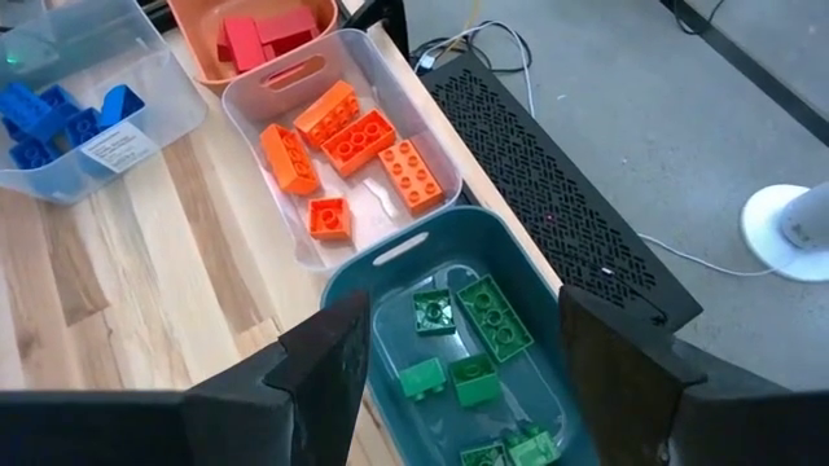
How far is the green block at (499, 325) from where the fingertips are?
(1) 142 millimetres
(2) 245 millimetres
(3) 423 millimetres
(2) 245 millimetres

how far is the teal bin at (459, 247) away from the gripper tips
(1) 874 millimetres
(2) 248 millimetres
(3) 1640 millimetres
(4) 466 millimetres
(2) 248 millimetres

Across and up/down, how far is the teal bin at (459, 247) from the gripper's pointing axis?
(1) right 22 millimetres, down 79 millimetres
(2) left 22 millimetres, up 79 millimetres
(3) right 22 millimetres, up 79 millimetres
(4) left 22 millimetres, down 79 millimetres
(1) right 22 millimetres, down 79 millimetres

